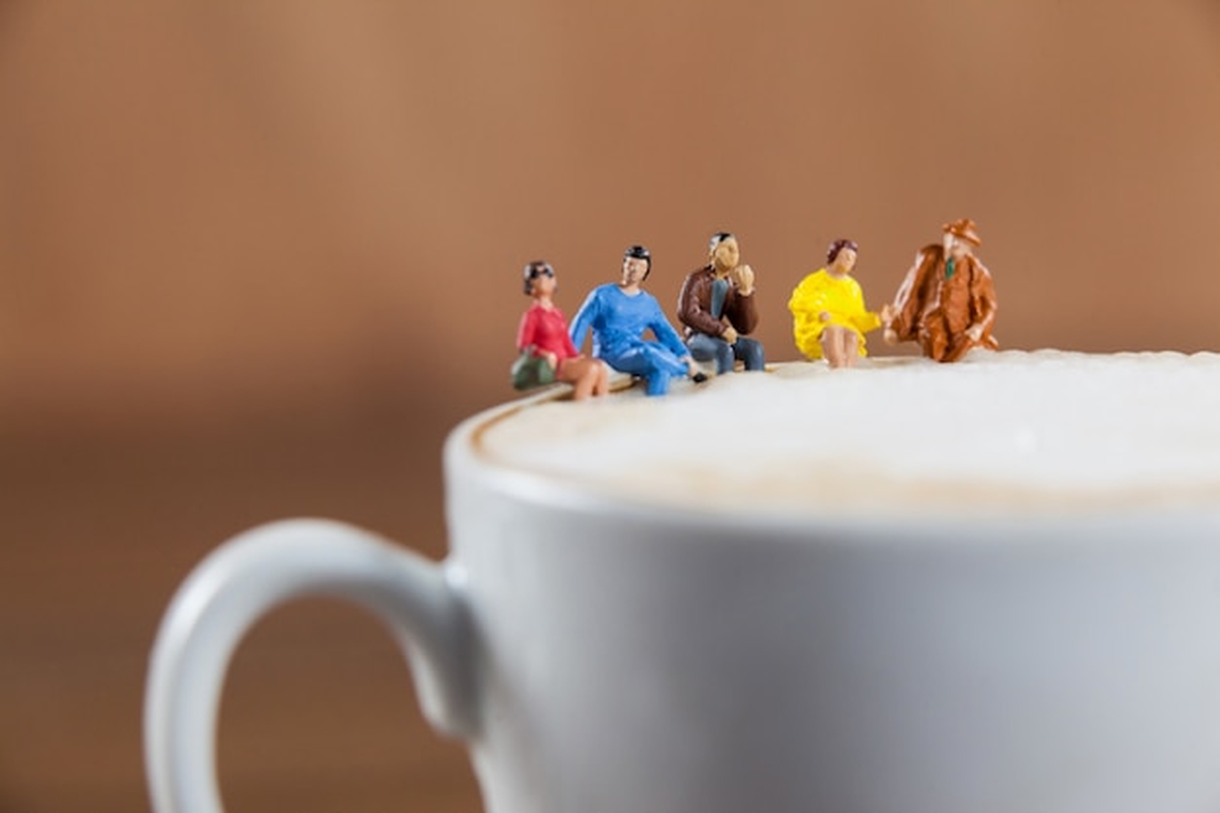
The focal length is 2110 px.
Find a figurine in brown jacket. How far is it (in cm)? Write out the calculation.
Pixel: (946, 299)
Opposite edges: (930, 357), (967, 219)
Apparent size = √((967 - 930)² + (357 - 219)²) = 143 px
Physical size ≈ 1.5 cm
Distance from the camera = focal length × physical size / apparent size = 2110 × 1.5 / 143 = 22.1 cm
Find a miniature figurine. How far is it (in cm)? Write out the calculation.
Pixel: (630, 326)
Opposite edges: (609, 283), (667, 390)
Apparent size = √((667 - 609)² + (390 - 283)²) = 122 px
Physical size ≈ 1.1 cm
Distance from the camera = focal length × physical size / apparent size = 2110 × 1.1 / 122 = 19.0 cm
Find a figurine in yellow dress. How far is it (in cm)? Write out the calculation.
Pixel: (833, 310)
Opposite edges: (831, 365), (835, 240)
Apparent size = √((835 - 831)² + (365 - 240)²) = 125 px
Physical size ≈ 1.3 cm
Distance from the camera = focal length × physical size / apparent size = 2110 × 1.3 / 125 = 21.9 cm
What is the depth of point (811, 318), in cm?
21.5
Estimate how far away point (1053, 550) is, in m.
0.138
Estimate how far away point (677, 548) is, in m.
0.142
